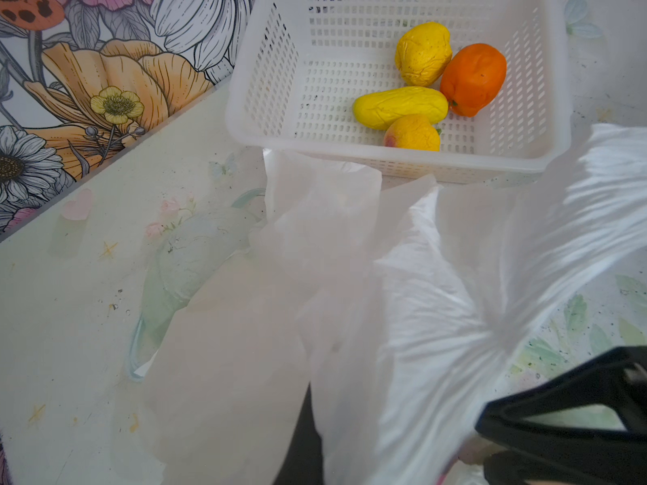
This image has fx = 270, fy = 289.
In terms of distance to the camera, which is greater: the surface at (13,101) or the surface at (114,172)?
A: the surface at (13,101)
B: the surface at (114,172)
B: the surface at (114,172)
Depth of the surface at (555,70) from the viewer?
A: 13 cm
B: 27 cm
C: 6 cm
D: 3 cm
B: 27 cm
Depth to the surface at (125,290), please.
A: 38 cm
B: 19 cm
A: 38 cm
